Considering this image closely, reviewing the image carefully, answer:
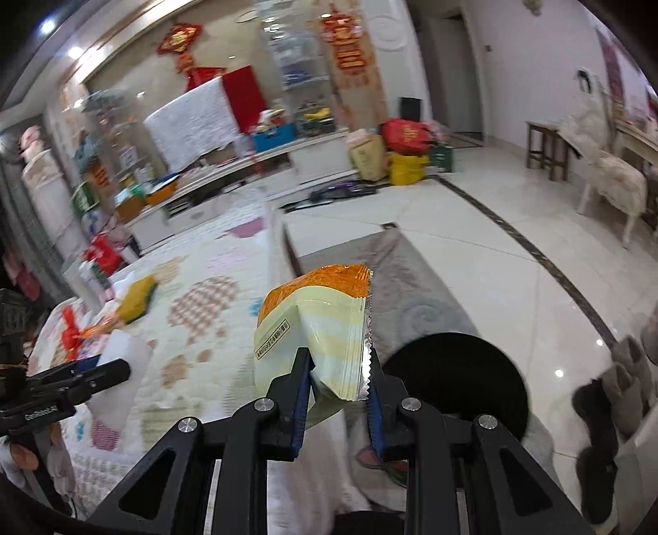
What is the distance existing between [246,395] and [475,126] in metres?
4.141

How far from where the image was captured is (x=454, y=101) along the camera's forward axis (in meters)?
2.489

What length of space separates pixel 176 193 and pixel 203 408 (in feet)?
6.097

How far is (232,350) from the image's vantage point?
0.867 feet

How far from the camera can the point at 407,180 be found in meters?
1.647

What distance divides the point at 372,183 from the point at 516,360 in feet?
4.889

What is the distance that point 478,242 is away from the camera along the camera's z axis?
1058 mm

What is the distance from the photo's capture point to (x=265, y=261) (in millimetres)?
381

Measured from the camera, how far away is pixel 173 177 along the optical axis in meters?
1.526

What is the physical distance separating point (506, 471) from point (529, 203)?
6.000ft

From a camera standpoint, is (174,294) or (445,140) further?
(445,140)

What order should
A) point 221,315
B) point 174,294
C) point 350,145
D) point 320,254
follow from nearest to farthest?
point 221,315
point 174,294
point 320,254
point 350,145

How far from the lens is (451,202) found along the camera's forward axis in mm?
1376

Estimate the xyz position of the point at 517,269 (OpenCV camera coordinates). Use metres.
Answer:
(0.803, -0.101, 0.876)

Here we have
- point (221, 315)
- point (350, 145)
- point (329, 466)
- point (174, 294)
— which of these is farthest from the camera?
point (350, 145)

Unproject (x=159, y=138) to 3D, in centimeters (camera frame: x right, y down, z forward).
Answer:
(-144.6, -129.9, 148.1)

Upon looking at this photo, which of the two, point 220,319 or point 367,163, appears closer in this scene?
point 220,319

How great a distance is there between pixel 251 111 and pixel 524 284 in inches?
82.06

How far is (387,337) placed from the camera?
814 mm

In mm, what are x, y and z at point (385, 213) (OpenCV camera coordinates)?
(326, -468, 1425)

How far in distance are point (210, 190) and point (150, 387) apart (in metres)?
1.915

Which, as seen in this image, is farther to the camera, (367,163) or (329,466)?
(367,163)

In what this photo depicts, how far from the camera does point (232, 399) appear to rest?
0.217 metres
